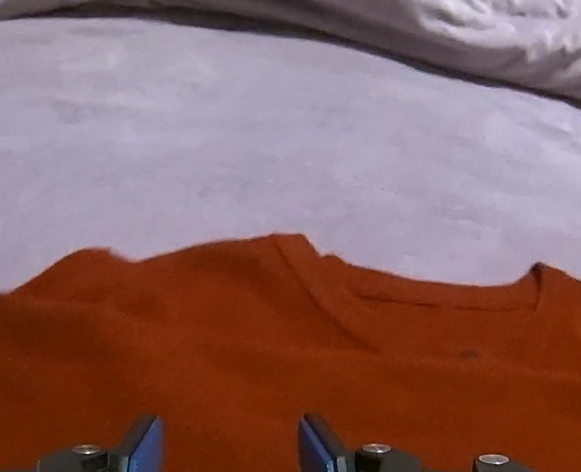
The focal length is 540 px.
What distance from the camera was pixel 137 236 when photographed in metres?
0.305

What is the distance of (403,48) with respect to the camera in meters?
0.686

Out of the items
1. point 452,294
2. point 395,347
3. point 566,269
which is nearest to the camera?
point 395,347

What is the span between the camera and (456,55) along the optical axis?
67.8 centimetres

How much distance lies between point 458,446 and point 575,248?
0.831 feet

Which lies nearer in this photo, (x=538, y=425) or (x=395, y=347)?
(x=538, y=425)

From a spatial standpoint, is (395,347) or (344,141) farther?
(344,141)

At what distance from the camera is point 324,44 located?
2.208 ft

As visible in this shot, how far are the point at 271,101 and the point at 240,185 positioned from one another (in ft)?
0.503

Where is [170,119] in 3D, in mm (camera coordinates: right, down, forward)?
(-97, -98, 431)

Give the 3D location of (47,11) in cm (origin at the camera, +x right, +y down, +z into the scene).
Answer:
(-32.5, -32.3, 64.7)

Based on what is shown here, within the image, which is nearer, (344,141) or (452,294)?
(452,294)

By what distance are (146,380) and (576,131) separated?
634 mm

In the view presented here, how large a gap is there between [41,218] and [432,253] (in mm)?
248

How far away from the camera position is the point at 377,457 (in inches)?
3.97

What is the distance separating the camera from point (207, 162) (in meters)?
0.384

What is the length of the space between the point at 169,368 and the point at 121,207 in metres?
0.138

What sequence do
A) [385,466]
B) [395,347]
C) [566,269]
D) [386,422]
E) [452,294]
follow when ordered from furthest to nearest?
[566,269] → [452,294] → [395,347] → [386,422] → [385,466]

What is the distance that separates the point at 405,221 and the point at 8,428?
27.9 cm

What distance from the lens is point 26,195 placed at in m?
0.318

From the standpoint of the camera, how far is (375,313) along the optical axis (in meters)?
0.279

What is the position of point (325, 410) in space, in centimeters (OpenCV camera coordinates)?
(1.6, 7.2, 21.6)

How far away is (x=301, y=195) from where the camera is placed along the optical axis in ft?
1.212
